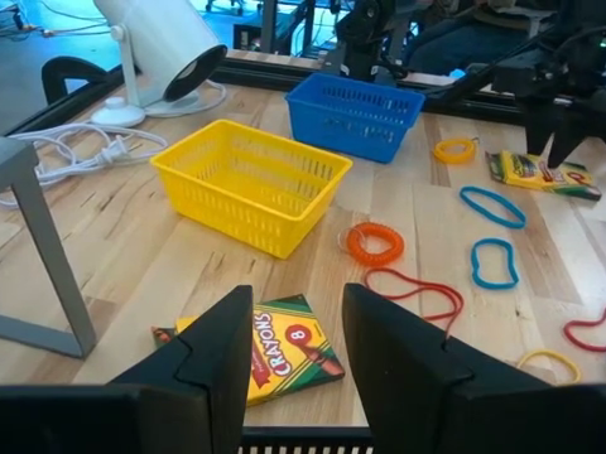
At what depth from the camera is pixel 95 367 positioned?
0.830ft

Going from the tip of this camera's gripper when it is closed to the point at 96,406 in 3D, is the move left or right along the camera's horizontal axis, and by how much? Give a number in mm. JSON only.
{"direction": "left", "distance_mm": 17}

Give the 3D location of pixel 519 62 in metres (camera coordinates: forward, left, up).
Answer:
(0.457, -0.229, 0.175)

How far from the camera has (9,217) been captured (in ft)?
1.162

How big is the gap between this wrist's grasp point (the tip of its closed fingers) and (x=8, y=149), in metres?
0.149

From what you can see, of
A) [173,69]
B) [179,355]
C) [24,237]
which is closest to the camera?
[179,355]

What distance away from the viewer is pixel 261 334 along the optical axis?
10.89 inches

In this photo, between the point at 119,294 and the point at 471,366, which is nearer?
the point at 471,366

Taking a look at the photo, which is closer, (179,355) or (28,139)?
(179,355)

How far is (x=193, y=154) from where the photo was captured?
40.4 cm

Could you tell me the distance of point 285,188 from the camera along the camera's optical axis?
1.389 ft

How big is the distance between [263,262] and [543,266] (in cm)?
25.3

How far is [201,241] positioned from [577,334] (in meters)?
0.308

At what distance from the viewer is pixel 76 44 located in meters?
3.356

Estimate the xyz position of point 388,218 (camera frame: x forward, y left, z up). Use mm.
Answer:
(419, -84, 8)

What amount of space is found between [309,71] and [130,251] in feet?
1.585

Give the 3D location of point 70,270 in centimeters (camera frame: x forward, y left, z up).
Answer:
(22.0, 13.2, -2.5)

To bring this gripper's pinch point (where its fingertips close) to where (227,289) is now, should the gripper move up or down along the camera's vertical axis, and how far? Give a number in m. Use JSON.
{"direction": "down", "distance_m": 0.029}

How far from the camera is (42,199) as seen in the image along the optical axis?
7.41 inches

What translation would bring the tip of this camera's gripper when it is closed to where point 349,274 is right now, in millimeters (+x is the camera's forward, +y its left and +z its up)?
(240, -38, -20)

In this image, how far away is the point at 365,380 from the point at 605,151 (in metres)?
0.651

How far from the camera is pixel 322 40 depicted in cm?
310.8

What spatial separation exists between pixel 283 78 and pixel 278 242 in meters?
0.413

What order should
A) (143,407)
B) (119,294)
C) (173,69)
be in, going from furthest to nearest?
(173,69), (119,294), (143,407)

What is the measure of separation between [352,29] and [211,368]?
24.50 inches

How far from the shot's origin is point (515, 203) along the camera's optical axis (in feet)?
1.525

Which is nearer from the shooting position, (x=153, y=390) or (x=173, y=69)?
(x=153, y=390)
